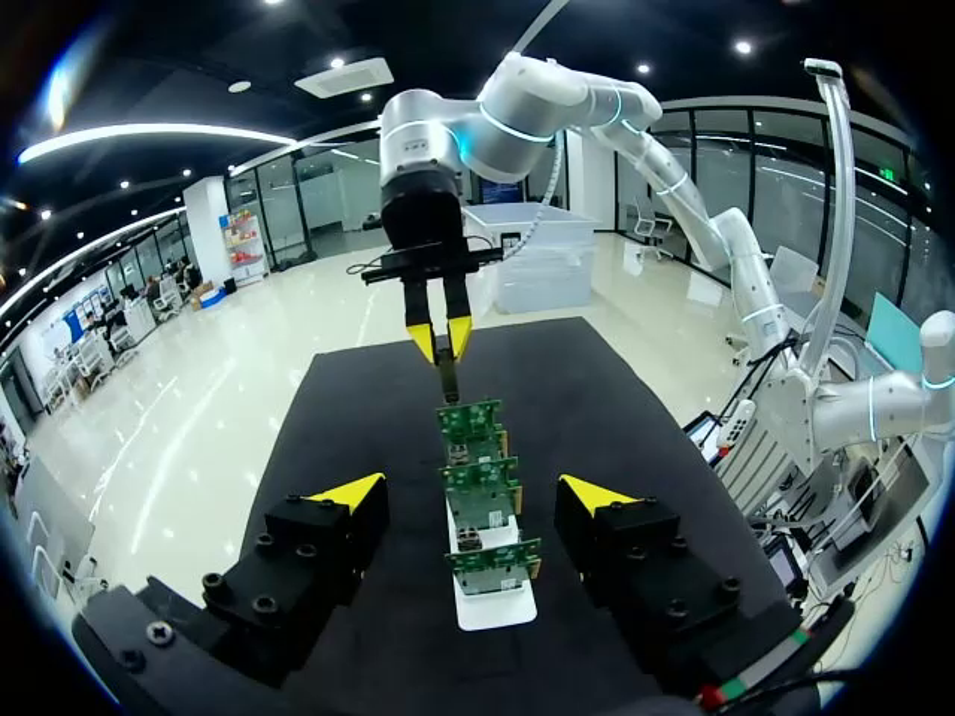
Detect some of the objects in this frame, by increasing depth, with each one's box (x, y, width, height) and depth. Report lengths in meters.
green circuit board: [446, 538, 96, 57], 0.205 m
green circuit board: [440, 458, 82, 72], 0.268 m
green circuit board: [437, 400, 64, 43], 0.314 m
white power strip: [718, 400, 39, 50], 0.520 m
white office chair: [634, 191, 40, 70], 4.126 m

